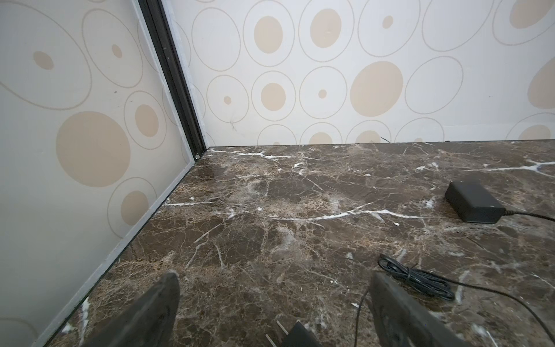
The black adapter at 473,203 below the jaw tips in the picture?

No.

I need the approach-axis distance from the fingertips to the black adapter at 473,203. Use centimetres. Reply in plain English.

The approach depth from the fingertips to the black adapter at 473,203 is about 13 centimetres.

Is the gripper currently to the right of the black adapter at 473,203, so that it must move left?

no

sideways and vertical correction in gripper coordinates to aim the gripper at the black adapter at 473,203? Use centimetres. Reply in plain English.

To line the gripper up with the black adapter at 473,203 in its own frame, it should move 25 centimetres right and 5 centimetres down.

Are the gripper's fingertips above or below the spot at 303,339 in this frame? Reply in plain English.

In the frame, the gripper's fingertips are above the spot at 303,339.

